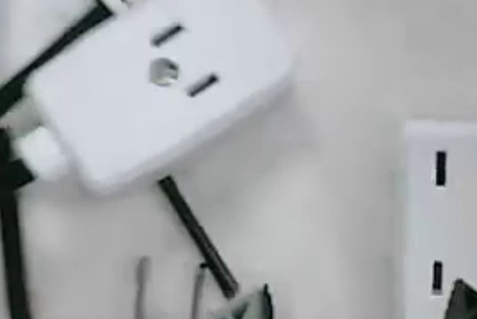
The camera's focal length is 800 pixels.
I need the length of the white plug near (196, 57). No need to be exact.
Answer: 6 centimetres
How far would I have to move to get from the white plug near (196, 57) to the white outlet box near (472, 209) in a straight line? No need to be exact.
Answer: 7 centimetres
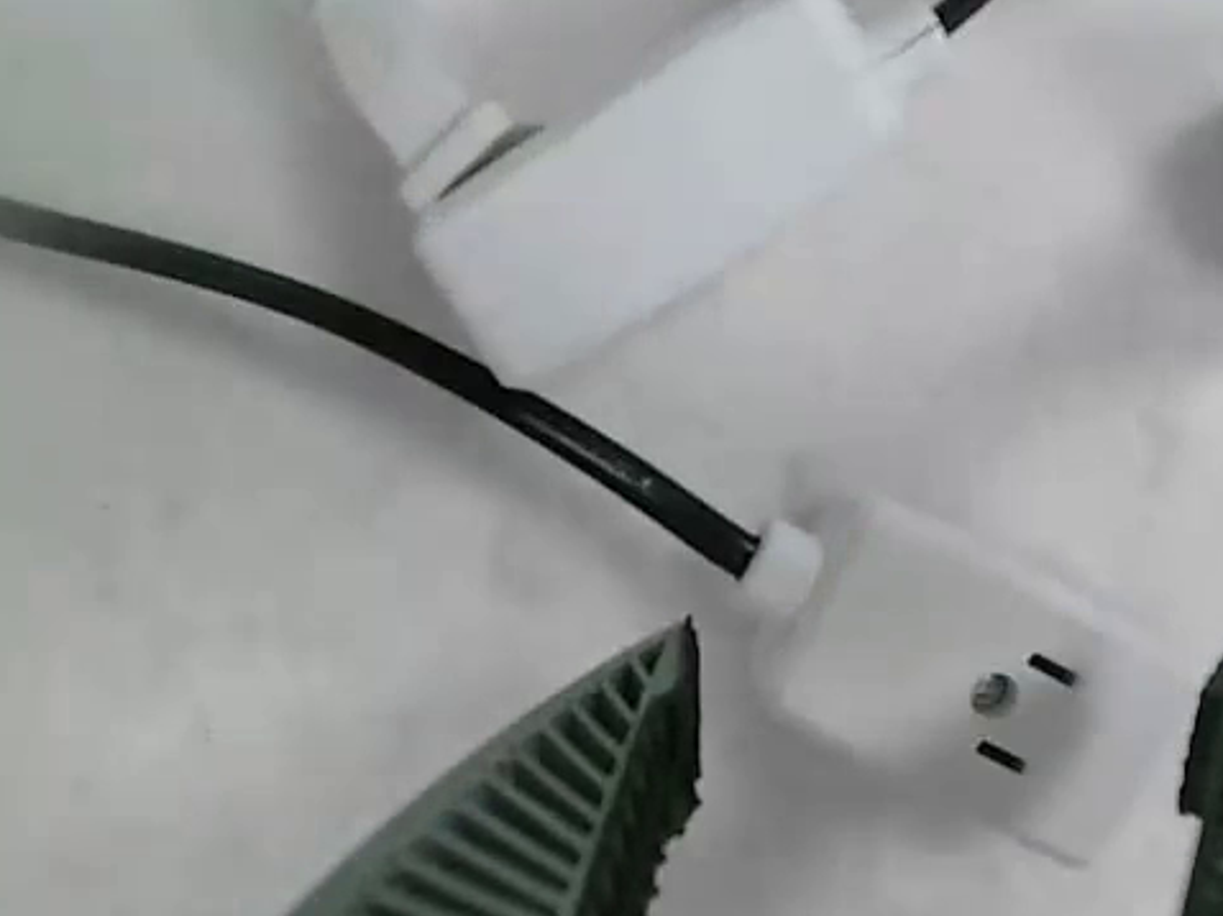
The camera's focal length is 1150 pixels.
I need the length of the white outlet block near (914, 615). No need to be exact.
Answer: 5 centimetres
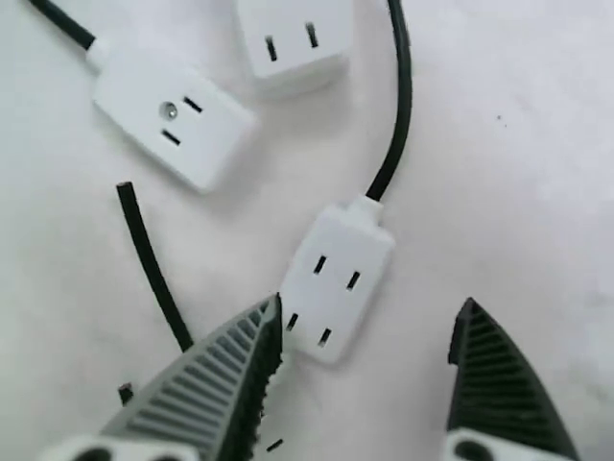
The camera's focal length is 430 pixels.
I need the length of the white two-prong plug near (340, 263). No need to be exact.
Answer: 6 centimetres
